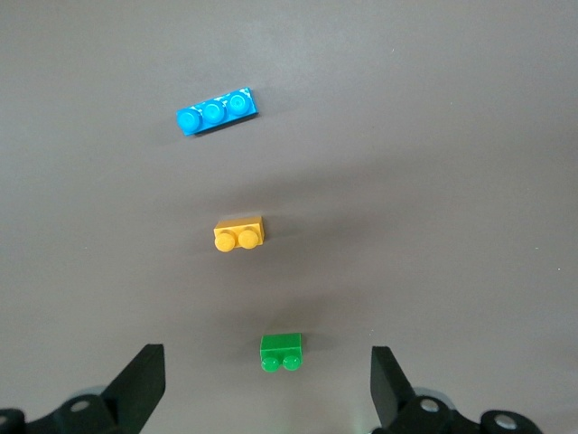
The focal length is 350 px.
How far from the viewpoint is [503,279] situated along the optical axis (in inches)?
21.25

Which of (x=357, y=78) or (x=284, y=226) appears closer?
(x=357, y=78)

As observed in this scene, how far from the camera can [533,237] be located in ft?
1.703

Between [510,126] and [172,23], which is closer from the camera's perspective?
[172,23]

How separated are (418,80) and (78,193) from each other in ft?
1.606

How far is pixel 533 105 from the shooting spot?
46.3 centimetres

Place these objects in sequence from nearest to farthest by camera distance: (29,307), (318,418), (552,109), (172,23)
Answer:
(172,23), (552,109), (29,307), (318,418)

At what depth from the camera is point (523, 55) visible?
1.460 ft

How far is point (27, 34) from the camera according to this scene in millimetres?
429

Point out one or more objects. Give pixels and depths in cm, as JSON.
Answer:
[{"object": "green two-stud brick", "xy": [280, 350], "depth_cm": 53.1}, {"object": "yellow block", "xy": [239, 235], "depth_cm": 46.4}, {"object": "blue three-stud brick", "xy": [217, 111], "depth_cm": 41.6}]

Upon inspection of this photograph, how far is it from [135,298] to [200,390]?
0.198 meters

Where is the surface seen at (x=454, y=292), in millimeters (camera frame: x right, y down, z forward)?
(255, 112, 545)

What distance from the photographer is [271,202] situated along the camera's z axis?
49.9 centimetres

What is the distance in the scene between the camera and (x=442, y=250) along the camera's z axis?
524 millimetres

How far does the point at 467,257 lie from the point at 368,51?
1.083ft

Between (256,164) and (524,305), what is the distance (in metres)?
0.475

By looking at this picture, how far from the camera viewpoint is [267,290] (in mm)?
540

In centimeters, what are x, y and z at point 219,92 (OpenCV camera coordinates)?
(-9.3, -16.7, 45.4)
